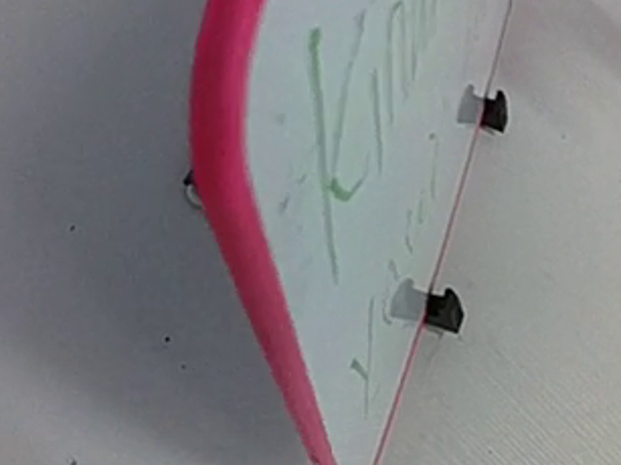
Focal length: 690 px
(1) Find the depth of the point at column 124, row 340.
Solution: 34.9 cm
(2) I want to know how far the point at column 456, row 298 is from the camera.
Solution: 36.7 cm
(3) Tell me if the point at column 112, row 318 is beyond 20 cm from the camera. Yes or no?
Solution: Yes
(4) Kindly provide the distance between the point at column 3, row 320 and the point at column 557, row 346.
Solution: 32.1 cm
